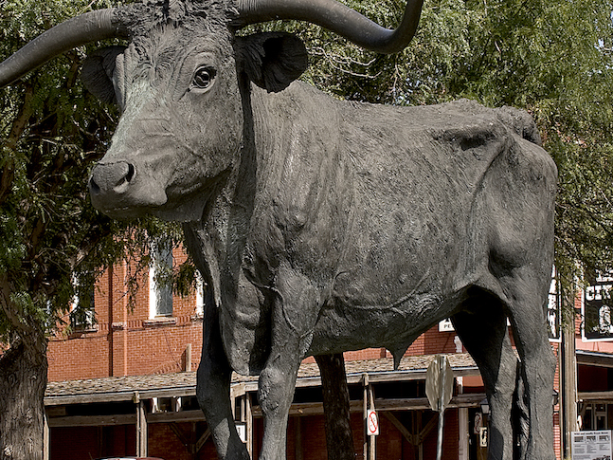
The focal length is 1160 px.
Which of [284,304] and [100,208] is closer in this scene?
[100,208]

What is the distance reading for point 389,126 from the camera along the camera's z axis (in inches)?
234

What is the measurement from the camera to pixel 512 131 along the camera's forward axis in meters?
6.57

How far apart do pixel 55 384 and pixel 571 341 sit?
18429 mm

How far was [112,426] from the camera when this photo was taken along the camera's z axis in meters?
33.7

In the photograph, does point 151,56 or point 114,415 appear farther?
point 114,415

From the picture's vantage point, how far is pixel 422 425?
28417 mm

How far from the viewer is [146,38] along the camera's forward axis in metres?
4.75

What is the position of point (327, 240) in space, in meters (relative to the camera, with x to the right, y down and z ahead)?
(0.09, 0.05, 5.22)

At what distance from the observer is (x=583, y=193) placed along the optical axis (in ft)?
49.3

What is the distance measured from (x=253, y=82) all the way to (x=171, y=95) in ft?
1.74

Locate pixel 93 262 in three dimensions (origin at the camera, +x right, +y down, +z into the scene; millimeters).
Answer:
(-2648, 400, 14357)

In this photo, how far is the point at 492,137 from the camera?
636cm

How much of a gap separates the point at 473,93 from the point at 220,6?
872cm

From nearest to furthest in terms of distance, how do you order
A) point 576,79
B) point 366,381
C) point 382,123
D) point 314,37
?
point 382,123
point 314,37
point 576,79
point 366,381

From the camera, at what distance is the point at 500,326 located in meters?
6.65

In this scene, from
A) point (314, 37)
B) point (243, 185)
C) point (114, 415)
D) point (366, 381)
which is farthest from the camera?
point (114, 415)

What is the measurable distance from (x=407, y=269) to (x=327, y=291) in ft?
1.83

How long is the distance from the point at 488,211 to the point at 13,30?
5.70m

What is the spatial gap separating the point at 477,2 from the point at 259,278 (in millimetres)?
9515

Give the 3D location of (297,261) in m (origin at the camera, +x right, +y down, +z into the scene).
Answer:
(-0.04, 0.14, 5.10)

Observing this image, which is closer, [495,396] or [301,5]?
[301,5]

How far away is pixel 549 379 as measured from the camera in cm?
659
